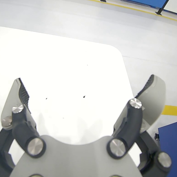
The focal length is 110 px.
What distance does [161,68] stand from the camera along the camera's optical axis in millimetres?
1458

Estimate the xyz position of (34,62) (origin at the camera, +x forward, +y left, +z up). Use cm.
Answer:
(30.2, 16.3, 7.5)

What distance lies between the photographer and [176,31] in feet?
7.273

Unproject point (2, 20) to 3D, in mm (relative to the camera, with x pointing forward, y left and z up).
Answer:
(1257, 1195, 927)

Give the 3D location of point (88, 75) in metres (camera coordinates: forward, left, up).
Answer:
(0.322, 0.004, 0.039)

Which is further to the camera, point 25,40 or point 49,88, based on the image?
point 25,40

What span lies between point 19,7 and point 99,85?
211.5 cm

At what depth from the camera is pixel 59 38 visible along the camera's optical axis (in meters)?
0.378

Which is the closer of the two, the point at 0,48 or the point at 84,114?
the point at 84,114

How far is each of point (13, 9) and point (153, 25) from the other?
2.603m

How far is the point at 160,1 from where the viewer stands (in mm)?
2268

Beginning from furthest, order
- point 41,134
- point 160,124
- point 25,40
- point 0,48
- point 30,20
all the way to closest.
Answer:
point 30,20, point 160,124, point 25,40, point 0,48, point 41,134

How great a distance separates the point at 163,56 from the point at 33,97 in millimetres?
1919

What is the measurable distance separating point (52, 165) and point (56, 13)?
6.763ft

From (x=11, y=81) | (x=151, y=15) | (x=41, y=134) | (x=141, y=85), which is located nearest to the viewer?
(x=41, y=134)

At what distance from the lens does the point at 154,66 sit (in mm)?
1455

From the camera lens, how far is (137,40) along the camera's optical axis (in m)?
1.683

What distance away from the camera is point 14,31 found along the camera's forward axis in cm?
34.6

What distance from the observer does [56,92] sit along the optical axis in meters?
0.272

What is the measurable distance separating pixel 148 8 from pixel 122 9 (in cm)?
82.1

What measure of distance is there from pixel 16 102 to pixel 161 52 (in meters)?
2.044

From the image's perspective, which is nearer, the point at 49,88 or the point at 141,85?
the point at 49,88

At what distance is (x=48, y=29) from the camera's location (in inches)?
53.22
